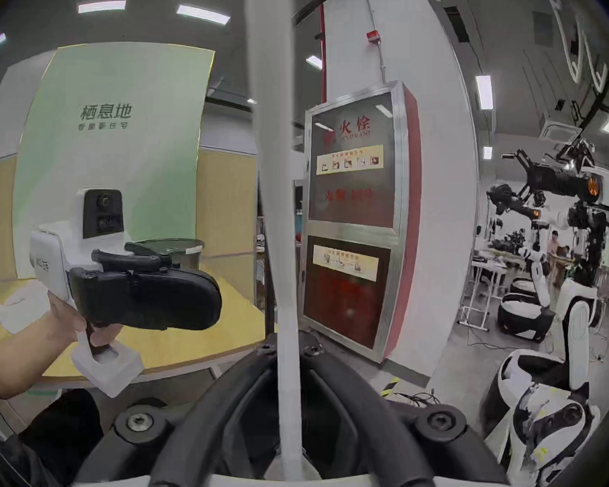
estimated depth of the point at (206, 308)	11.3 centimeters
lens-to-point at (354, 249) distance	110.3 centimeters
the point at (440, 376) observed depth	97.9 centimeters
the point at (312, 305)–the point at (343, 153) distance	97.3 centimeters
distance camera to the point at (170, 169)	89.9 centimeters
camera depth of the point at (329, 184)	120.2 centimeters
the point at (312, 305) camera depth	137.3 centimeters
estimated depth of the point at (343, 153)	109.6 centimeters
